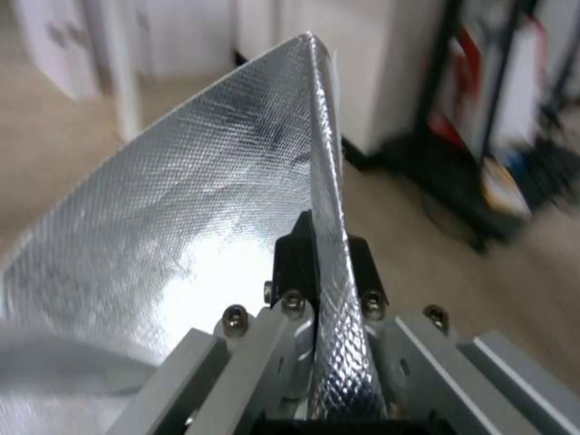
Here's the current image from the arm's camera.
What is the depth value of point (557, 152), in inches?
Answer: Roughly 39.3 in.
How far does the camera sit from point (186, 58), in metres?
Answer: Roughly 1.331 m.
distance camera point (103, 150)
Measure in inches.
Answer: Roughly 34.3 in.
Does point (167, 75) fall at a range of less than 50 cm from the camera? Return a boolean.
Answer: False
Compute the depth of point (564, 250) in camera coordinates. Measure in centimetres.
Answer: Roughly 80.8 cm.
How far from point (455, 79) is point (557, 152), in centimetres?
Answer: Roughly 46.6 cm.
